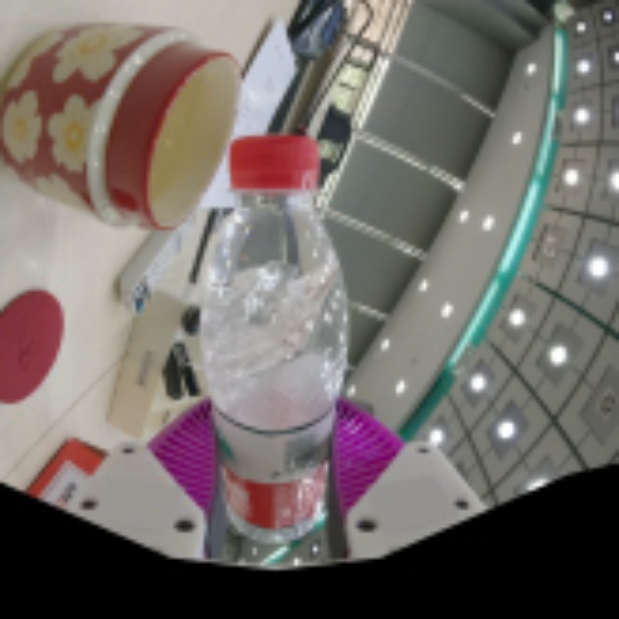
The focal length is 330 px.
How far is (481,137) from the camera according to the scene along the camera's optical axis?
4.228 meters

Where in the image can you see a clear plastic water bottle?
(273, 322)

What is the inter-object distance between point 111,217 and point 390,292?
5.845 meters

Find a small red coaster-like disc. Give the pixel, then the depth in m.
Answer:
(24,345), 0.156 m

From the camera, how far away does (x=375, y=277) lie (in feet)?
18.497

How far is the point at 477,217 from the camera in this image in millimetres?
3943

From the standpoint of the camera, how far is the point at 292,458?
0.111 m

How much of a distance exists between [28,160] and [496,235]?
4090mm

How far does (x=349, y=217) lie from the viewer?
5.152 m

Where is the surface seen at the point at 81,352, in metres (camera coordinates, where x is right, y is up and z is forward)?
(-0.208, -0.047, 0.251)

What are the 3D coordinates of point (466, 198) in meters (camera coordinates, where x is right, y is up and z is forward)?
(2.456, 1.623, 4.461)

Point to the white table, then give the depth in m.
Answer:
[5,247], 0.114 m

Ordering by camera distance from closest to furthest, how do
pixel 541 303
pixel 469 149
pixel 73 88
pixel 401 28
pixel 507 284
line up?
1. pixel 73 88
2. pixel 541 303
3. pixel 507 284
4. pixel 401 28
5. pixel 469 149

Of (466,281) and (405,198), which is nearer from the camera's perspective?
(466,281)

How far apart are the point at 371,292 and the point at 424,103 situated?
3.320 metres

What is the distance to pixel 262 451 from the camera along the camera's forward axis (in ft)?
0.353

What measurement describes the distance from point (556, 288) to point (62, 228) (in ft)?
9.949

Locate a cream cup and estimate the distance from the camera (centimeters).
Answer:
(111, 115), 7.4 centimeters

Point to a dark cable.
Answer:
(318, 9)

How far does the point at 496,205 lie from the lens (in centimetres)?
351.7

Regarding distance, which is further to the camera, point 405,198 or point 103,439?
point 405,198

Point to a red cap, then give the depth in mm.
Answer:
(281, 164), 86 mm

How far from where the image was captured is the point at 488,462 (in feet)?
7.153
